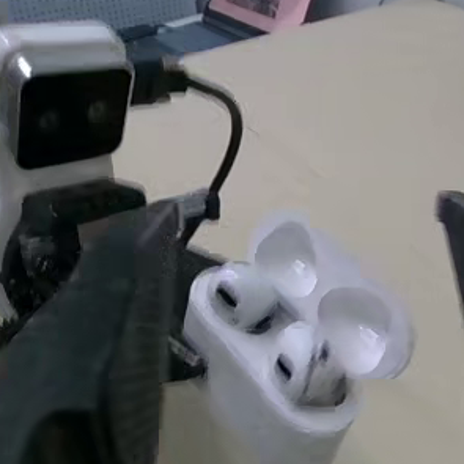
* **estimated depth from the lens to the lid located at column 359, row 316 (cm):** 14
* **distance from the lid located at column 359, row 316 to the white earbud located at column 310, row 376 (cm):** 2
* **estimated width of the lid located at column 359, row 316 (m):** 0.02
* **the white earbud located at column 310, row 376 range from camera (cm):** 13
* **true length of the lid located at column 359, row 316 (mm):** 49
